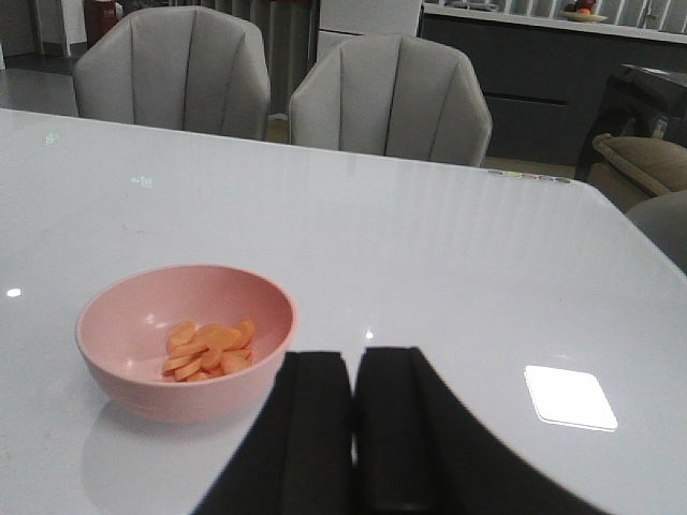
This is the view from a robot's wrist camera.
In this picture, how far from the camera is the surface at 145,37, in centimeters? roughly 131.6 cm
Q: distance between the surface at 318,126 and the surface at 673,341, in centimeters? roughly 92.5 cm
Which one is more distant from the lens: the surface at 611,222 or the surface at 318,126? the surface at 318,126
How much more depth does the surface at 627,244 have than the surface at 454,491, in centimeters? roughly 60.3 cm
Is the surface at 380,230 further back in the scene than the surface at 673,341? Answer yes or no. yes
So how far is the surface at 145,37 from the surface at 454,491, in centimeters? roughly 144.7 cm
